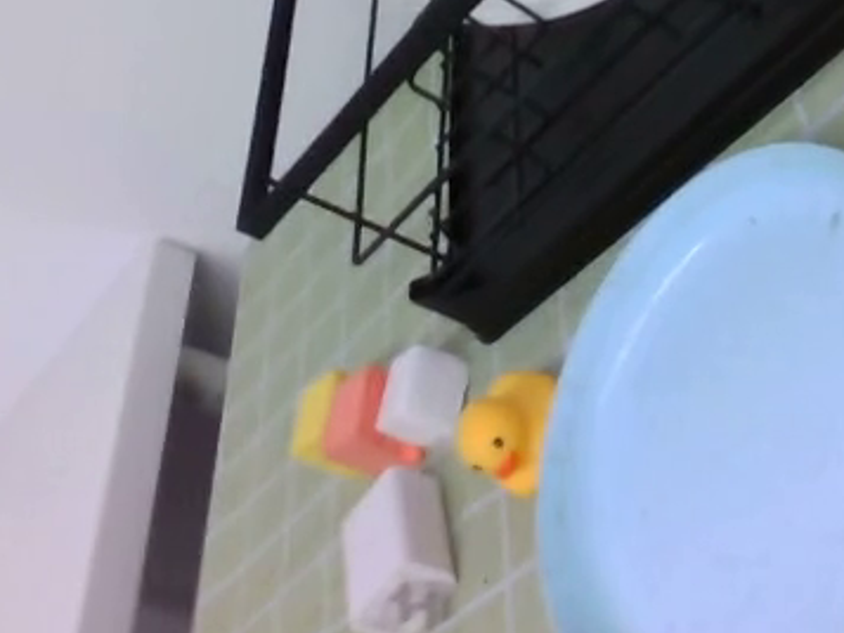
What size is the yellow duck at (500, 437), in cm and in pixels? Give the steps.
Actual size ≈ 4.2 cm
Edges: (493, 476), (512, 374)
Apparent size = √((512 − 493)² + (476 − 374)²) = 104 px
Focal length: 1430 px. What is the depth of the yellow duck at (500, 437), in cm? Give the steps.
Distance = focal length × actual size / apparent size = 1430 × 4.2 / 104 = 57.8 cm
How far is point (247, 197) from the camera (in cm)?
61.1
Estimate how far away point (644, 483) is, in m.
0.51
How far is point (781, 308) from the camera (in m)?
0.49
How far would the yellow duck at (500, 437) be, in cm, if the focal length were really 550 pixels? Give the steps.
Distance = focal length × actual size / apparent size = 550 × 4.2 / 104 = 22.2 cm
